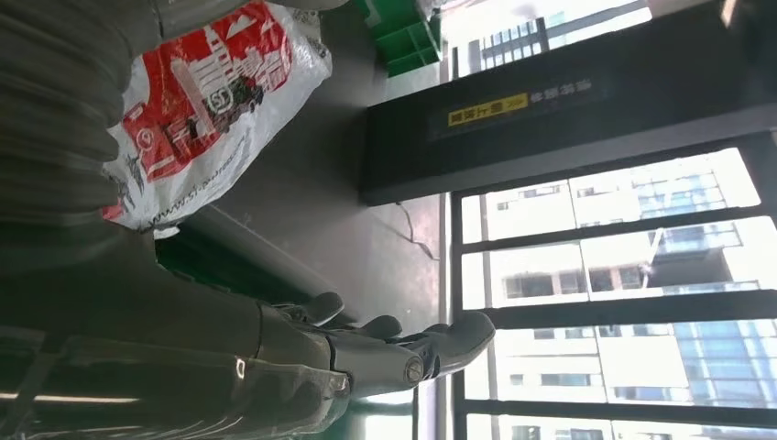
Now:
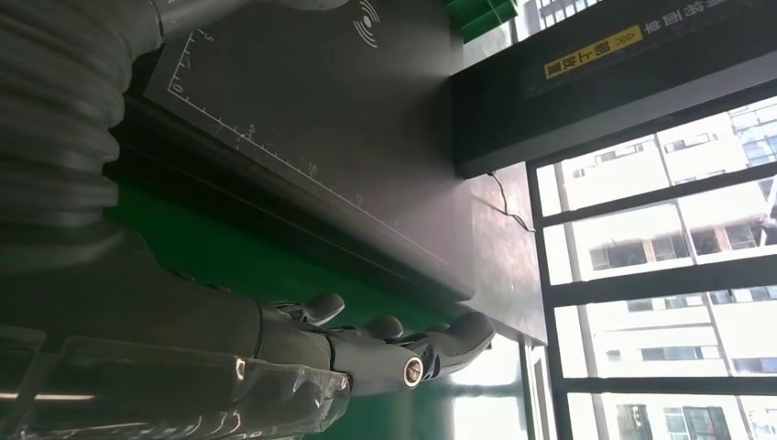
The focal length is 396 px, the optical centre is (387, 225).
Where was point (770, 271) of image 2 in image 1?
[648, 311]
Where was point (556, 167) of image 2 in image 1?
[481, 198]
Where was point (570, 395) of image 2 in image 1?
[470, 416]
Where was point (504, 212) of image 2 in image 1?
[410, 239]
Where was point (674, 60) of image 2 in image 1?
[549, 129]
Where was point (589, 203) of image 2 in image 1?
[507, 235]
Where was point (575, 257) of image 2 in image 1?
[489, 284]
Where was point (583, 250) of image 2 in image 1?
[497, 279]
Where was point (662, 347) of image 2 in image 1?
[558, 374]
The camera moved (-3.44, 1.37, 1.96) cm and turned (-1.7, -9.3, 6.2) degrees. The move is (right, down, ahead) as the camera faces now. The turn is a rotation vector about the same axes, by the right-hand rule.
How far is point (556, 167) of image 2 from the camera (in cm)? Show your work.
Same point in image 1: (481, 198)
Lens distortion: small
With the camera's turn undone = (481, 198) rotated by (1.7, 9.3, -6.2) degrees = (548, 170)
Parallax in x = 548 − 556 = -8 px, too small to triangulate
Estimated depth ≈ 227.4 cm
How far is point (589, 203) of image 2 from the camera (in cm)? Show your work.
Same point in image 1: (507, 235)
Lens distortion: small
With the camera's turn undone = (507, 235) rotated by (1.7, 9.3, -6.2) degrees = (581, 206)
Parallax in x = 581 − 589 = -8 px, too small to triangulate
Estimated depth ≈ 208.6 cm
